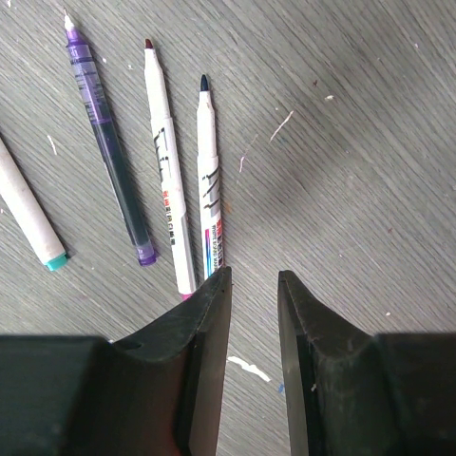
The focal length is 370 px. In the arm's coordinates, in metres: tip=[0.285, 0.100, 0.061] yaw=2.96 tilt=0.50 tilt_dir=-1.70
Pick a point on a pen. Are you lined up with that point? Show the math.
Pen: pixel (81, 59)
Going straight down, the gripper lands at: (257, 229)
Offset right in the image ~ -0.077 m
Offset up in the image ~ 0.082 m
Image right, in the arm's axes = (cos(yaw), sin(yaw)) = (cos(2.96), sin(2.96)) = (-0.984, 0.181)
Image up, in the arm's axes = (-sin(yaw), cos(yaw)) = (-0.181, -0.984)
Move = offset right * image right + offset up * image up = -0.077 * (-0.984, 0.181) + 0.082 * (-0.181, -0.984) = (0.061, -0.095) m
Goal = tip + move = (0.285, 0.100) + (0.061, -0.095) = (0.346, 0.005) m
Length of the move = sqrt(0.061**2 + (-0.095)**2) = 0.113 m
Lined up (within 0.02 m)? 0.113 >= 0.02, so no
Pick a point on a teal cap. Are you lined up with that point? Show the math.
Teal cap: pixel (56, 263)
Going straight down, the gripper lands at: (257, 229)
Offset right in the image ~ -0.110 m
Offset up in the image ~ -0.019 m
Image right, in the arm's axes = (cos(yaw), sin(yaw)) = (cos(2.96), sin(2.96)) = (-0.984, 0.181)
Image up, in the arm's axes = (-sin(yaw), cos(yaw)) = (-0.181, -0.984)
Move = offset right * image right + offset up * image up = -0.110 * (-0.984, 0.181) + (-0.019) * (-0.181, -0.984) = (0.112, -0.001) m
Goal = tip + move = (0.285, 0.100) + (0.112, -0.001) = (0.397, 0.099) m
Length of the move = sqrt(0.112**2 + (-0.001)**2) = 0.112 m
Lined up (within 0.02 m)? 0.112 >= 0.02, so no
